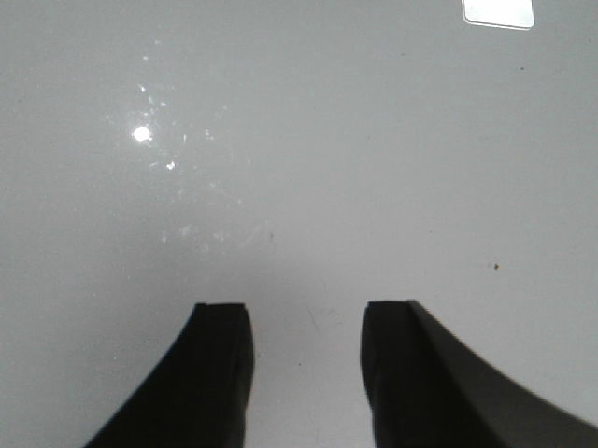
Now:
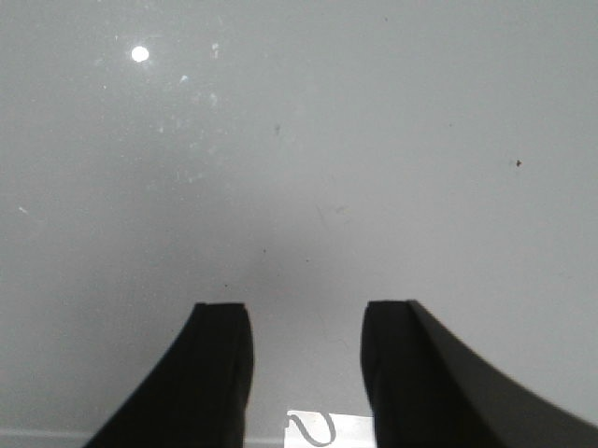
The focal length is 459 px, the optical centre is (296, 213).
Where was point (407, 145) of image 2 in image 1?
[392, 250]
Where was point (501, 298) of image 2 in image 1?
hidden
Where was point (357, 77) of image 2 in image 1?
[344, 188]
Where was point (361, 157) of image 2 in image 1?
[349, 262]
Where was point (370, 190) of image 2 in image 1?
[359, 295]
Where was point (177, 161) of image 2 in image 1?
[176, 269]
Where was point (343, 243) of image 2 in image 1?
[334, 347]
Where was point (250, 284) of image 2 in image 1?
hidden
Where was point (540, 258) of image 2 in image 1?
[524, 360]
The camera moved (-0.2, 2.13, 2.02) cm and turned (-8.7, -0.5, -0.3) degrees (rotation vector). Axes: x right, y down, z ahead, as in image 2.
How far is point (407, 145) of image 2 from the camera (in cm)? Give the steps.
In image 1: (392, 250)
Lens distortion: small
Without the rotation = (392, 250) rotated by (8.7, 0.5, 0.3) degrees = (396, 181)
Parallax in y = 181 − 145 = 36 px
Pixels from centre = 181 − 213 = -32 px
Depth = (focal length × move down − pixels from centre × move ahead) ÷ parallax = (459 × 2.13 − (-32) × 2.02) ÷ 36 = (977.67 − (-64.64)) ÷ 36 = 1042.31 ÷ 36 = 29.0 cm
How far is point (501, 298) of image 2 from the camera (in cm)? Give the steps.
In image 1: hidden, so can't triangulate
Estimated depth ≈ 26.9 cm
